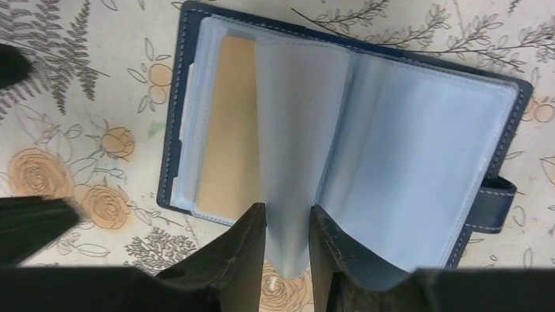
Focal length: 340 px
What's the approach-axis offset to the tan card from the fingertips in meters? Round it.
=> 0.04
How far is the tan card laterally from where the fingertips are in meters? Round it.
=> 0.03 to the left
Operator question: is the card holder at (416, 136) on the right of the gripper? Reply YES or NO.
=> YES.
